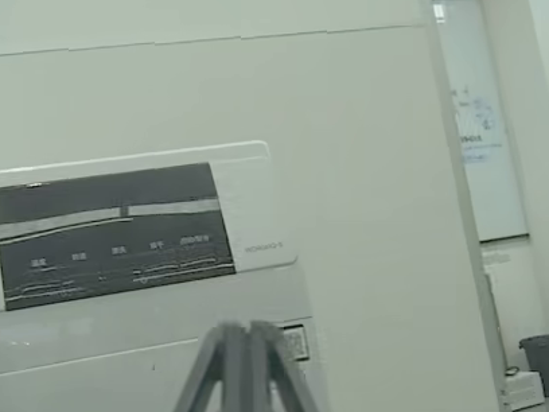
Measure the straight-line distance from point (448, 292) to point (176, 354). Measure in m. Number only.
0.837

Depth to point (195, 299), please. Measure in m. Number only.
0.430

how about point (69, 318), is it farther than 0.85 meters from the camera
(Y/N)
N

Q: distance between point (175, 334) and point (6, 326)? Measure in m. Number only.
0.103

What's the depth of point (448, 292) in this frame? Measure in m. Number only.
1.165

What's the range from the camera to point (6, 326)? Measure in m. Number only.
0.388

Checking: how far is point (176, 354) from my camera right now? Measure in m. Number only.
0.413

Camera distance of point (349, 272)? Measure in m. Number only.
1.087

